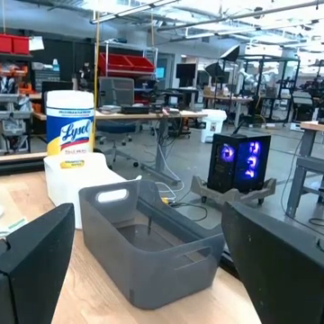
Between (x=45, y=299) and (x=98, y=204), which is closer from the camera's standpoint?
(x=45, y=299)

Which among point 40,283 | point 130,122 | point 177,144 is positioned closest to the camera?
point 40,283

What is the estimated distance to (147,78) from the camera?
5250mm

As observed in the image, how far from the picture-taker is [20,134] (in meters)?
2.18

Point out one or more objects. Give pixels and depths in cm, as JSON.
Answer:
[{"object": "glowing desktop PC tower", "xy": [239, 161], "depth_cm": 251.3}]

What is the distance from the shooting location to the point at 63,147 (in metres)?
0.61

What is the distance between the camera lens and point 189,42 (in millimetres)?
5679

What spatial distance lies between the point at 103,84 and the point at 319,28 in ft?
13.32

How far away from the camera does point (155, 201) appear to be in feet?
1.61

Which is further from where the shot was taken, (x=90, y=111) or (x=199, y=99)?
(x=199, y=99)

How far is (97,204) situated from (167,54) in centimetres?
561.8

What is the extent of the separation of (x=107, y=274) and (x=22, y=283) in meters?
0.34

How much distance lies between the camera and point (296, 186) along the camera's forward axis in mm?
2498

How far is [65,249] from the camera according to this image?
0.09m

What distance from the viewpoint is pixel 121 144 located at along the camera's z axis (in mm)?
4266

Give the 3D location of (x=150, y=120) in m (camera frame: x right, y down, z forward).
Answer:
(-0.130, -0.405, 2.826)

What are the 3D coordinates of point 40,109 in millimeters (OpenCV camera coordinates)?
(-1037, -451, 2348)

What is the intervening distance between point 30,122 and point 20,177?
5.843 ft
